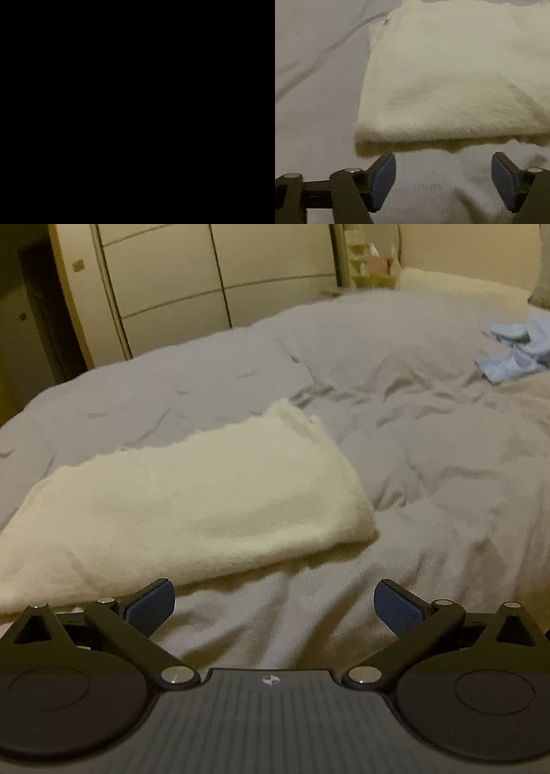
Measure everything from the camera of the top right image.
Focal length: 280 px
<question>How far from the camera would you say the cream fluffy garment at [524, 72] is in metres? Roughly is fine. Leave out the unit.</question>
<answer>0.27</answer>
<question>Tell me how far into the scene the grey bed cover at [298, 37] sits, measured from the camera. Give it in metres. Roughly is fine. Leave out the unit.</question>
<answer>0.49</answer>
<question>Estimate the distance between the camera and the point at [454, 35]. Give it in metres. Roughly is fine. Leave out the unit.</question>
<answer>0.32</answer>
